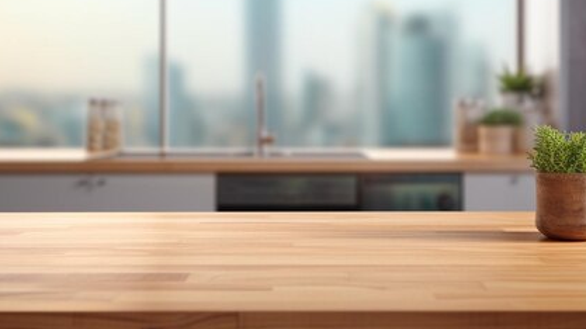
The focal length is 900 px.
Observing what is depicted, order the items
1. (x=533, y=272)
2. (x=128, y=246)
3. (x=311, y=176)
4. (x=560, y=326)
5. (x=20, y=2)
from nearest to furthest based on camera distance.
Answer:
(x=560, y=326), (x=533, y=272), (x=128, y=246), (x=311, y=176), (x=20, y=2)

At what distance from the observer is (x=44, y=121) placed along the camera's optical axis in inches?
163

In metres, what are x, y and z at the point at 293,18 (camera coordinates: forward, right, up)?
(4.12, 0.00, 0.67)

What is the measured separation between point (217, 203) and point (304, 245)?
6.51 ft

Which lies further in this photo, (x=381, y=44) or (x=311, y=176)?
(x=381, y=44)

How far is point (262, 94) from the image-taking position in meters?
3.98

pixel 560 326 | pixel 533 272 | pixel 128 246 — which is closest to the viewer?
pixel 560 326

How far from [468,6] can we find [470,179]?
3.69 ft

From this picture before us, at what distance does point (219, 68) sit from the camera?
4.13 m

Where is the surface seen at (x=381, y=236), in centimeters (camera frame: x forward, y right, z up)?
(148, 15, -12)

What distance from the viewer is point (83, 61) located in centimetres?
409

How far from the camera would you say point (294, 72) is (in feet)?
13.6

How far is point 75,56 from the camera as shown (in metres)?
4.09

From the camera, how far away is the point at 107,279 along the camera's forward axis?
1.12m

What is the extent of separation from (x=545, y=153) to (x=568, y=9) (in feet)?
7.78

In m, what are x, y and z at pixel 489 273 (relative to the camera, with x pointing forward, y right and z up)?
(1.15, 0.25, -0.14)

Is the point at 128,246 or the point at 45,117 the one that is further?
the point at 45,117

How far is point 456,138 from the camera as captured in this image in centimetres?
395

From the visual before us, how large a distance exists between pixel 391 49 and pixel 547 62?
2.39 ft

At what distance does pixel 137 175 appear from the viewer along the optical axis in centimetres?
336

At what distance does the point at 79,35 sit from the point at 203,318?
3.35 meters

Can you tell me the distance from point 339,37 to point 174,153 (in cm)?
92

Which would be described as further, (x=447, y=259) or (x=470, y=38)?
(x=470, y=38)
